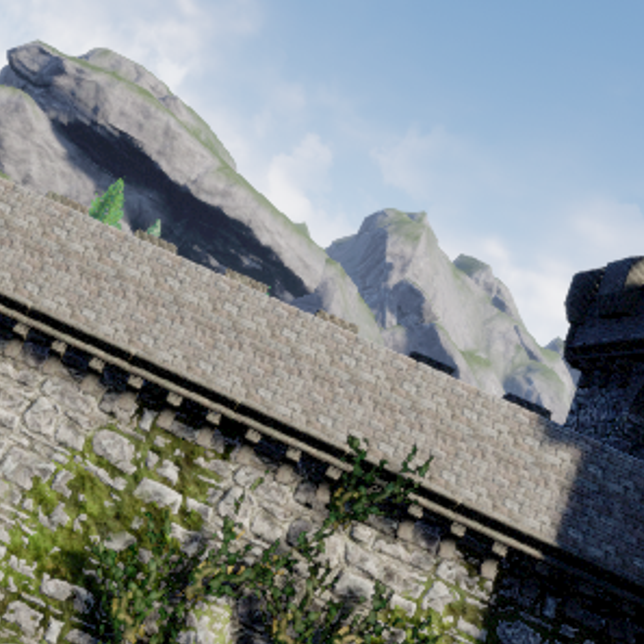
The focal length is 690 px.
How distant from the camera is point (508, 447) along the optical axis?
17.3 meters

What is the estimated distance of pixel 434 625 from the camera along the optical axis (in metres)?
17.1

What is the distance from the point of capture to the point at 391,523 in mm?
17135

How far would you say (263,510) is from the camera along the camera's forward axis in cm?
1657

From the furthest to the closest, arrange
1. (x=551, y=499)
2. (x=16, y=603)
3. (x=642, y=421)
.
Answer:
(x=642, y=421) > (x=551, y=499) > (x=16, y=603)

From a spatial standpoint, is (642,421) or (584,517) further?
(642,421)

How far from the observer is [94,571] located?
15674 mm

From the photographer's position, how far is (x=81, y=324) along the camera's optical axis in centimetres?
1565

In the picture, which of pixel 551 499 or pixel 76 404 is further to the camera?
pixel 551 499

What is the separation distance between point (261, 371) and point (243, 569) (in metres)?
4.35

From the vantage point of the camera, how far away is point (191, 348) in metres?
16.1

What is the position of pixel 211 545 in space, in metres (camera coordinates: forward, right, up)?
(16.26, -2.67, -5.04)

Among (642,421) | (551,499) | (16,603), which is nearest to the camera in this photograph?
(16,603)

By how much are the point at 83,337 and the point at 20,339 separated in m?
1.56

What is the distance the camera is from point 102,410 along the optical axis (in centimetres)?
1604

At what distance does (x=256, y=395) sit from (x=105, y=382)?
3.62 meters

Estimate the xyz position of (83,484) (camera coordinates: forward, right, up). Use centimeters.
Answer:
(1579, -561, -375)

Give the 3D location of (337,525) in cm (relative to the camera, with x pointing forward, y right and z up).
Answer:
(1683, 15, -459)

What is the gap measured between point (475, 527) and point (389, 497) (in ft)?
6.34

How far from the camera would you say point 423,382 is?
1710 centimetres

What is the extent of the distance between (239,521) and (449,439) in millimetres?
5177

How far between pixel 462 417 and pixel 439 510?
215 cm
